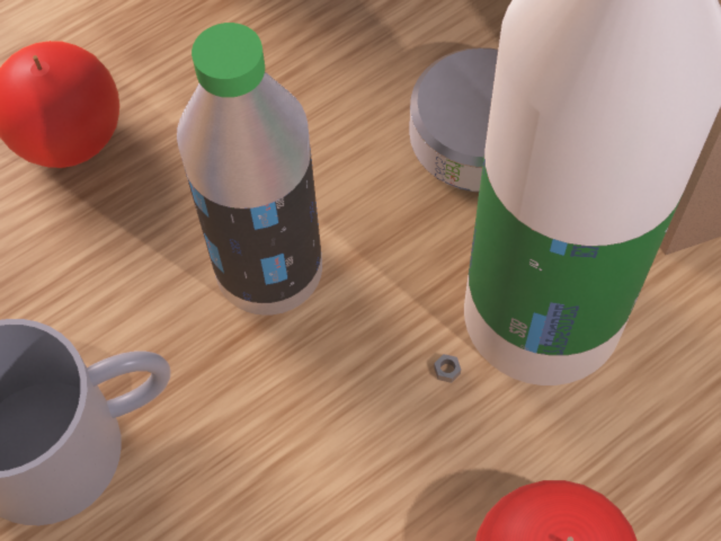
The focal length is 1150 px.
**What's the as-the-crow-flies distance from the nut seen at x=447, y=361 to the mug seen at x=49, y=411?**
21.5 centimeters

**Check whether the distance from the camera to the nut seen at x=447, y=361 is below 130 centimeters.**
yes

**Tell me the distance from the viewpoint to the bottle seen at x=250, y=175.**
51.9 centimeters

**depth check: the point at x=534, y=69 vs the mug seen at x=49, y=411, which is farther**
the mug seen at x=49, y=411

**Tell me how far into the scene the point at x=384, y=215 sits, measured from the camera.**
67.1 centimeters

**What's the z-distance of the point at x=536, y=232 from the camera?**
48.6 centimeters

